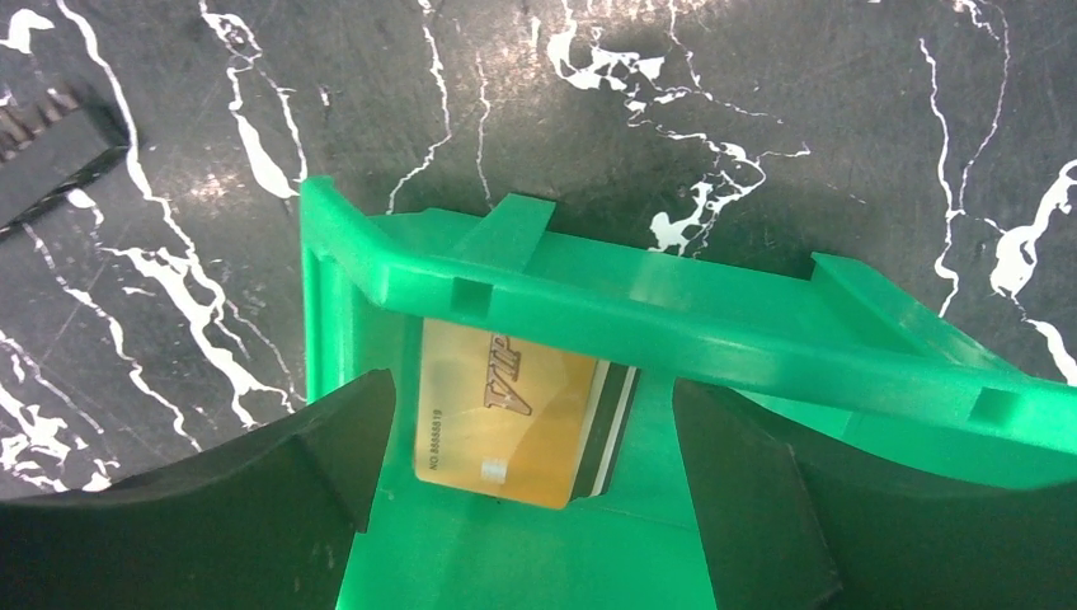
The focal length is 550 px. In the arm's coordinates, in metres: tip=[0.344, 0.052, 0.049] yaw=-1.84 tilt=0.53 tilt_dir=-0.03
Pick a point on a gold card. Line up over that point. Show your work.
Gold card: at (503, 386)
Spot straight below the gripper: (541, 349)
Offset right in the image ≈ -0.012 m
Offset up in the image ≈ -0.014 m
Image right, in the arm's axes = (cos(yaw), sin(yaw)) = (cos(-1.84), sin(-1.84)) = (-0.266, -0.964)
Image up, in the arm's axes = (-sin(yaw), cos(yaw)) = (0.964, -0.266)
Move = offset right × image right + offset up × image up = -0.012 × (-0.266, -0.964) + (-0.014) × (0.964, -0.266) = (-0.010, 0.015) m
Target = tip + move = (0.344, 0.052) + (-0.010, 0.015) = (0.334, 0.067) m
Distance to move = √((-0.010)² + 0.015²) = 0.018 m
Lined up already (within 0.02 m)? 0.018 < 0.02, so yes
